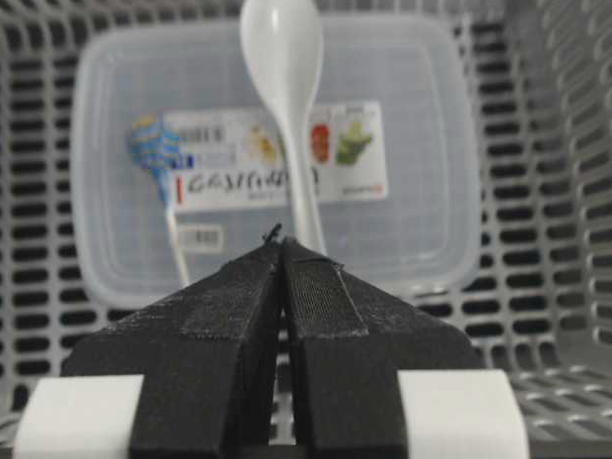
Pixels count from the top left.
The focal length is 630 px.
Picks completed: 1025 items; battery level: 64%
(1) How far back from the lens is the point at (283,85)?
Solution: 11.8 inches
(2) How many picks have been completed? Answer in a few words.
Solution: 1025 items
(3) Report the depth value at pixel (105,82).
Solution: 13.1 inches
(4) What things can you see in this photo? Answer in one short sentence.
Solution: I can see a white spoon, a clear plastic container with a label, a blue-topped object with a thin white stem, a grey basket and a black gripper.
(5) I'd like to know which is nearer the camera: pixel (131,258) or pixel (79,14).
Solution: Pixel (131,258)
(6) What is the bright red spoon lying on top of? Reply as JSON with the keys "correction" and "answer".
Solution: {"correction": "The spoon is white, not red.", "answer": "a clear plastic container"}
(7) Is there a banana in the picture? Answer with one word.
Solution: No
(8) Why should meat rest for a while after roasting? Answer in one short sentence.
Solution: Resting helps the meat hold on to its juices when it is cut.
